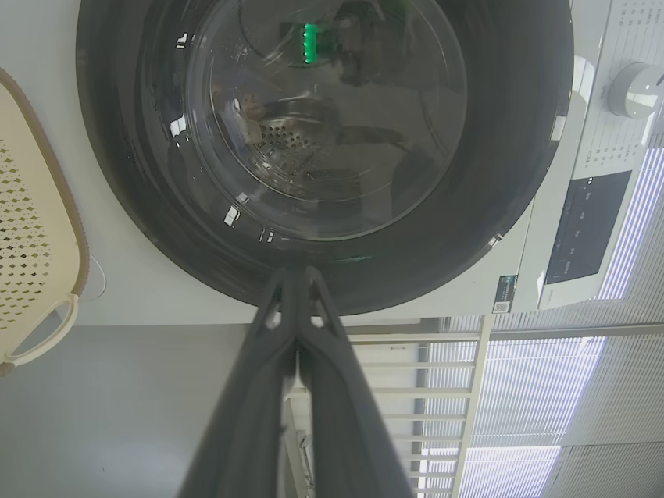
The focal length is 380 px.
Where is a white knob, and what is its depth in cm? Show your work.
Pixel: (638, 87)
Opposite edges: (630, 117), (644, 63)
Apparent size = √((644 − 630)² + (117 − 63)²) = 56 px
Actual size ≈ 5.3 cm
Distance from the camera = focal length × actual size ÷ apparent size = 380 × 5.3 ÷ 56 = 36.0 cm
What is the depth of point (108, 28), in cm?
34.9
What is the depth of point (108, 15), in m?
0.343
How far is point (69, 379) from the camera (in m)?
0.637
